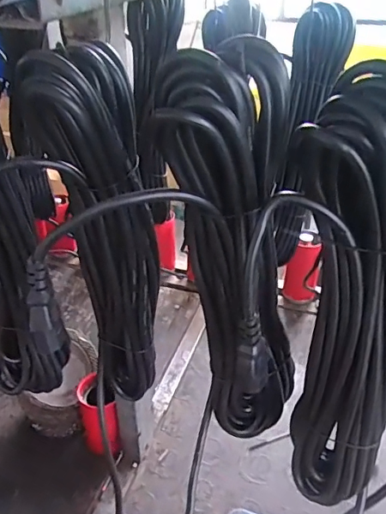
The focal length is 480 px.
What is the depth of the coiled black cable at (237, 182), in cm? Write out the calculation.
Edges: (234, 37), (244, 438)
Real size ≈ 29.8 cm
Size in pixels = √((244 - 234)² + (438 - 37)²) = 401 px
Distance from the camera = focal length × real size / size in pixels = 480 × 29.8 / 401 = 35.7 cm
